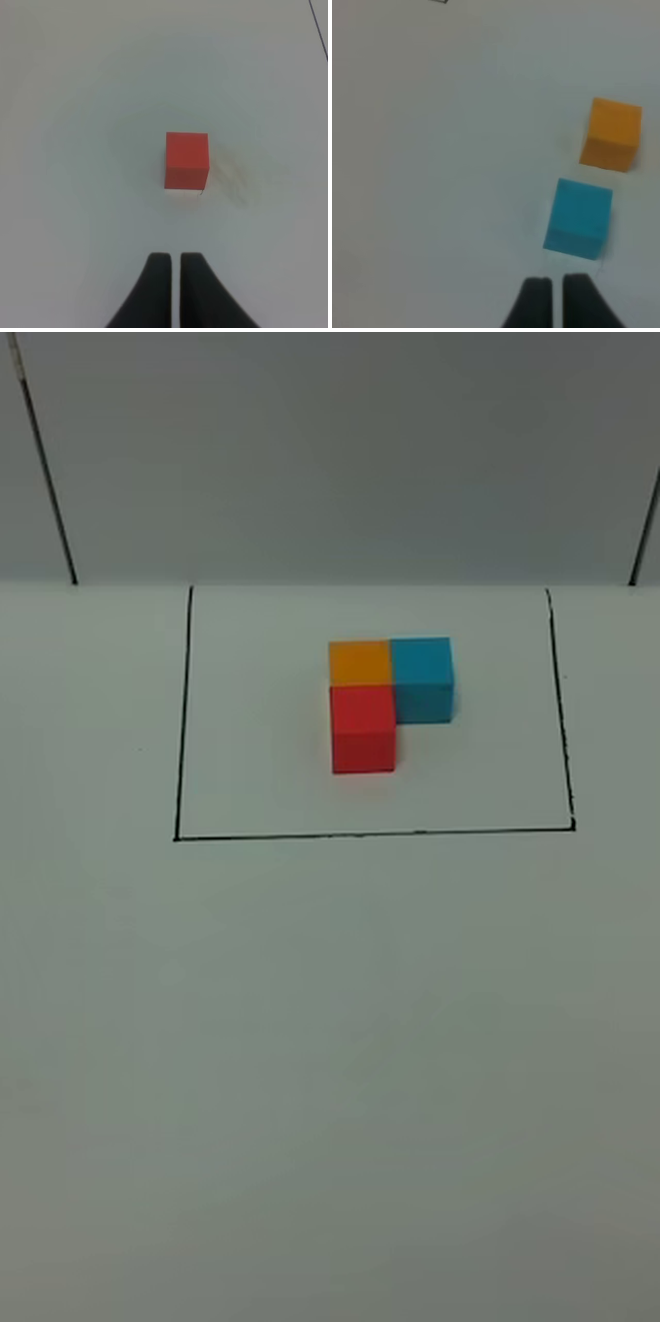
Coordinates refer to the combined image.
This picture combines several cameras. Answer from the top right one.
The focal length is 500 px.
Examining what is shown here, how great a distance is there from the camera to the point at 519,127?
0.430 metres

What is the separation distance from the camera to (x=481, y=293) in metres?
0.344

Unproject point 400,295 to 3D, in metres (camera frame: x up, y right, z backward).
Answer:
(-0.089, -0.064, -0.342)

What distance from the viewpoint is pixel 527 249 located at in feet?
1.198

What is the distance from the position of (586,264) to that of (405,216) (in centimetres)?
13.8

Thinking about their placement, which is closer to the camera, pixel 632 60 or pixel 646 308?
pixel 646 308

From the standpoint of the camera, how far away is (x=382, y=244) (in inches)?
14.31

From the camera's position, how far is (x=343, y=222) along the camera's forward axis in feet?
1.224

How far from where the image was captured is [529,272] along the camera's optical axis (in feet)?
1.163

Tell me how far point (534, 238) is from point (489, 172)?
6.7cm

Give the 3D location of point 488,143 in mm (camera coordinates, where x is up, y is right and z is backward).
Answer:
(17, -7, -419)

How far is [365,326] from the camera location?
330 millimetres

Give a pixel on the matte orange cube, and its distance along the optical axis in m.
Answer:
(611, 134), 0.380 m

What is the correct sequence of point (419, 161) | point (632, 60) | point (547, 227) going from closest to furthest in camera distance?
point (547, 227)
point (419, 161)
point (632, 60)

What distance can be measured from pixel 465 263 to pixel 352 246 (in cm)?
8.0

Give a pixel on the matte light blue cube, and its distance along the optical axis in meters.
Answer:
(578, 216), 0.343 meters

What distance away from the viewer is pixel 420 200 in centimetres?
38.6

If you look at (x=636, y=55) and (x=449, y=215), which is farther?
(x=636, y=55)

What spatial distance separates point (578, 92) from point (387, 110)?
17.0 centimetres
